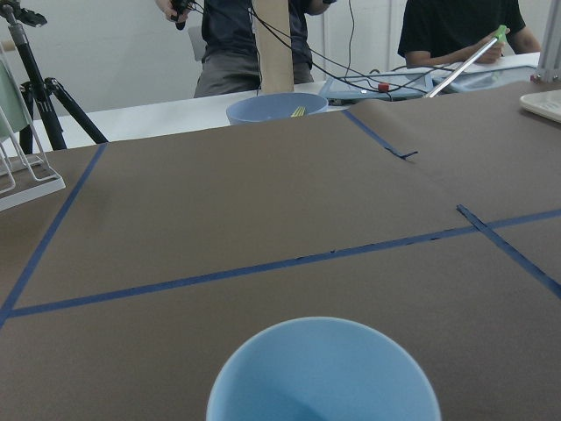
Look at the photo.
1. Camera-wise, point (33, 213) or point (40, 110), which is closer? Use a full sentence.
Weighing point (33, 213) against point (40, 110) for camera distance, the nearer is point (33, 213).
2. closest to cam between point (479, 45) and point (445, 360)? Use a full sentence.
In this photo, of point (479, 45) and point (445, 360), the one closer to the camera is point (445, 360).
3. Note to self: check how much farther point (439, 301) is from the camera than point (288, 339). Use a full sentence.
Relative to the camera, point (439, 301) is deeper than point (288, 339) by 11.9 cm.
4. what is distance of point (230, 146) to the camera
Use a full sentence.
The z-distance from the camera to point (230, 146) is 58.9 cm.
